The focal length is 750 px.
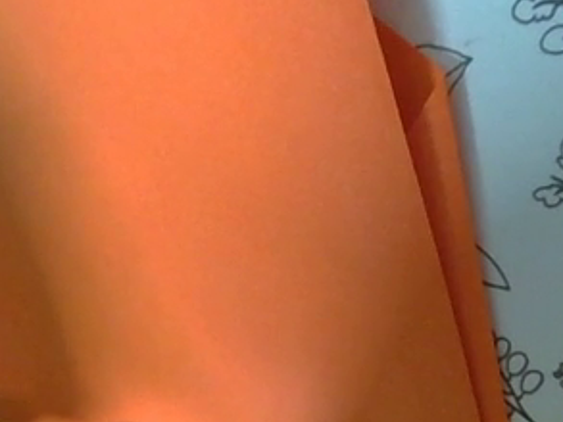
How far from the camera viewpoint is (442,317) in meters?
0.079

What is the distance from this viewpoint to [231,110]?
3.61 inches

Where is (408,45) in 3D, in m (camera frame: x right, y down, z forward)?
(0.013, -0.016, 0.077)

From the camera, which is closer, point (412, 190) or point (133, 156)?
point (412, 190)

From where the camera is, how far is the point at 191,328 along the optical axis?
0.105m

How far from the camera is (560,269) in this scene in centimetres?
7.0

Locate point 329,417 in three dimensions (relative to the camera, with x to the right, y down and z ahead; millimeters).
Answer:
(6, 26, 92)

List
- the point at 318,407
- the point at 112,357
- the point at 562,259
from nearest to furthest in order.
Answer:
the point at 562,259 → the point at 318,407 → the point at 112,357

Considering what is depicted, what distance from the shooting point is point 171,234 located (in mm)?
103

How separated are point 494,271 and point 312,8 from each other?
3.4cm

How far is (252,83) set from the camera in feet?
0.292

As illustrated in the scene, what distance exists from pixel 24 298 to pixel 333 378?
2.55 inches

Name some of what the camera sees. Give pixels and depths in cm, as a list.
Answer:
- orange paper [181,188]: 10.0 cm

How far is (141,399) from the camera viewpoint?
0.386ft

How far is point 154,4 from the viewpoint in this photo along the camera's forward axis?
96 millimetres

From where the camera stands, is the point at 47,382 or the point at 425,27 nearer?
the point at 425,27
